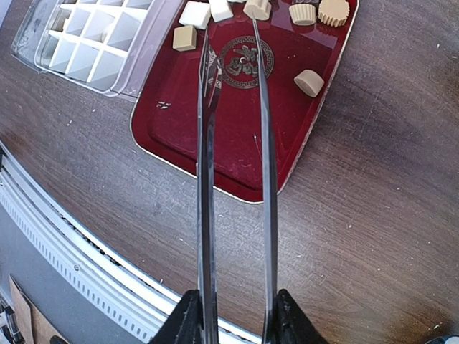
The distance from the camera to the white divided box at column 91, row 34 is 21.4 centimeters.
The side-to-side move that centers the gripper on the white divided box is 16.3 centimeters to the left.
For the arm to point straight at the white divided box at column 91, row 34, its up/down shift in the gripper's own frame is 14.3 centimeters up.
